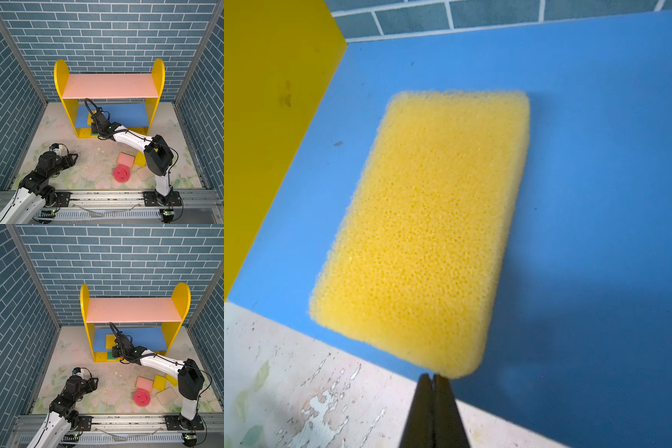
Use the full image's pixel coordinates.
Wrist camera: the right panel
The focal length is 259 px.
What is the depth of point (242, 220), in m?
0.157
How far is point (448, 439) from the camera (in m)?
0.065
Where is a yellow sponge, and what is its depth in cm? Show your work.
Pixel: (426, 233)
Edge pixels: (386, 351), (491, 91)
Apparent span = sqrt((491 - 386)^2 + (351 - 91)^2) = 280 px
Physical span: about 11.2 cm
Distance = focal length * physical span / apparent span = 259 * 11.2 / 280 = 10.4 cm
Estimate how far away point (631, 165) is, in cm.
11.5
